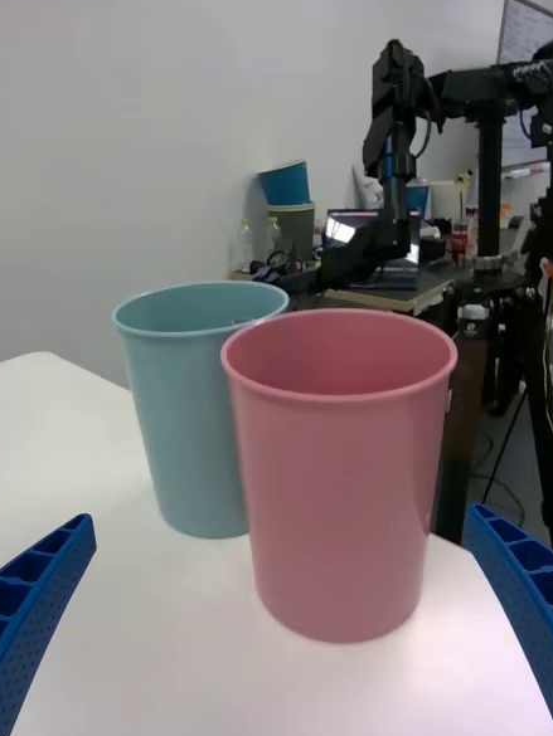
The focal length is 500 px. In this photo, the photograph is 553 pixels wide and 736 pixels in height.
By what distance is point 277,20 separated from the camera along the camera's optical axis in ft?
6.179

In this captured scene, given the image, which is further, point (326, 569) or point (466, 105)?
point (466, 105)

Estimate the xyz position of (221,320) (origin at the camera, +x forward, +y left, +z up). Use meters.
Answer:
(0.539, 0.060, 0.052)

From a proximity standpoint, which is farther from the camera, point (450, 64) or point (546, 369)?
point (450, 64)

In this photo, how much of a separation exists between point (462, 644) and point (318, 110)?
224.1 centimetres

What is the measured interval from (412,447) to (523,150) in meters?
3.869

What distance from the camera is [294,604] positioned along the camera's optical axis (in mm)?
371

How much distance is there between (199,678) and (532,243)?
2.564 ft

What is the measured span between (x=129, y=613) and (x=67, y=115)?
1.426 meters

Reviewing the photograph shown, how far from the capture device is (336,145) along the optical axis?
232.0cm

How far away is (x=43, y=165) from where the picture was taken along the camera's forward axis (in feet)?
4.523

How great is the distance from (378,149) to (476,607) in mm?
527

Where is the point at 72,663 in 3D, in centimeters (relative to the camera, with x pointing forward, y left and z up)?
(37.0, 15.7, -22.8)

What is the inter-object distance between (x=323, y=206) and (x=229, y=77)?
740mm

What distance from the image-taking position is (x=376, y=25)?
233.1cm

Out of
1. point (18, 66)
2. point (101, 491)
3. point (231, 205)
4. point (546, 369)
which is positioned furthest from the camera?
point (231, 205)

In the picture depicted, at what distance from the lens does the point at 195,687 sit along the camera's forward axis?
0.348m

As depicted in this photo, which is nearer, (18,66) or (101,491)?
(101,491)

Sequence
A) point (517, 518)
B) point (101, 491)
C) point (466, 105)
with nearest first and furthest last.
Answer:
point (101, 491) → point (466, 105) → point (517, 518)

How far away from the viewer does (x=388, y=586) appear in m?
0.354

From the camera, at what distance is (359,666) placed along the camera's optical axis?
357 mm

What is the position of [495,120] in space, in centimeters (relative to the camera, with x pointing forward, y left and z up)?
(66.3, -29.3, 33.2)

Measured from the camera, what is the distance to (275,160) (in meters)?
2.047
